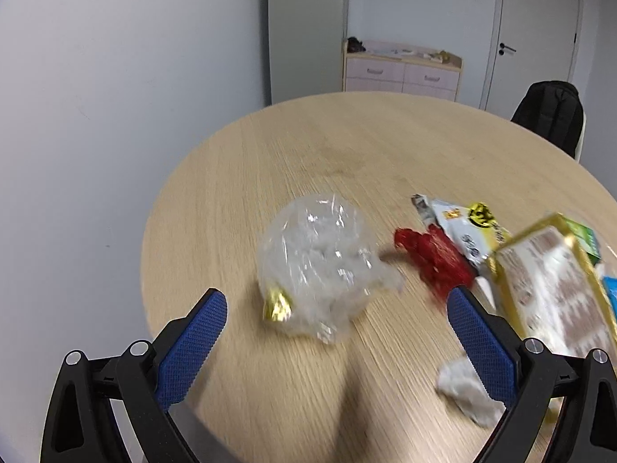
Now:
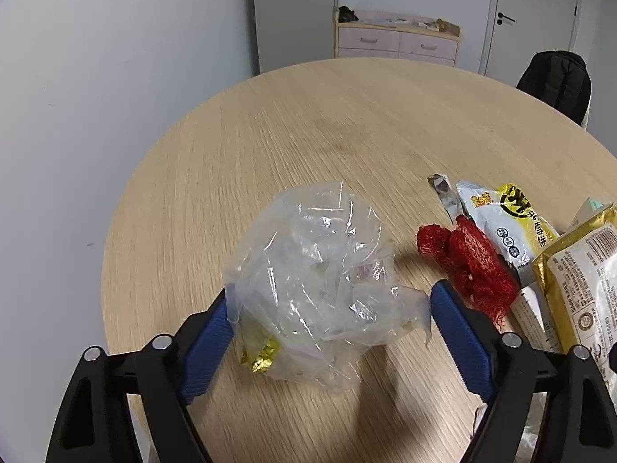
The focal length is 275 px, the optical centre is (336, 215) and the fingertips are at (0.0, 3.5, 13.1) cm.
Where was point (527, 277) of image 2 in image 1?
[483, 271]
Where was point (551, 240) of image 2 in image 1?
[504, 242]
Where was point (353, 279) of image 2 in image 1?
[344, 259]
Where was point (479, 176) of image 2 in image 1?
[454, 196]
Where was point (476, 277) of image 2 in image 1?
[440, 268]
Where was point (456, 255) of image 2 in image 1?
[424, 251]
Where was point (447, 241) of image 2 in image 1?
[418, 241]
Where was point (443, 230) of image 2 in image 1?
[415, 232]
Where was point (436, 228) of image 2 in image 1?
[409, 231]
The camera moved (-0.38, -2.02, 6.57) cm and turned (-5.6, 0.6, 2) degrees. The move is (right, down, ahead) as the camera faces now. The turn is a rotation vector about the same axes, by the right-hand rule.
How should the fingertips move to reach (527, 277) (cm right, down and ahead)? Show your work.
Same point in image 1: (483, 271)
Lens distortion: too large to triangulate
Estimated depth ≈ 15.3 cm
Right of the camera ≈ 13.2 cm
Down from the camera ≈ 4.3 cm
From the fingertips = (right, down, depth) - fingertips = (13.2, 4.3, 15.3) - (0.0, 3.5, 13.1) = (13.2, 0.8, 2.2) cm
Between the fingers? no
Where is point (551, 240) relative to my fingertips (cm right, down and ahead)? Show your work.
Same point in image 1: (504, 242)
Lens distortion: too large to triangulate
Estimated depth ≈ 17.6 cm
Right of the camera ≈ 17.9 cm
Down from the camera ≈ 2.0 cm
From the fingertips = (right, down, depth) - fingertips = (17.9, 2.0, 17.6) - (0.0, 3.5, 13.1) = (17.9, -1.5, 4.5) cm
Between the fingers? no
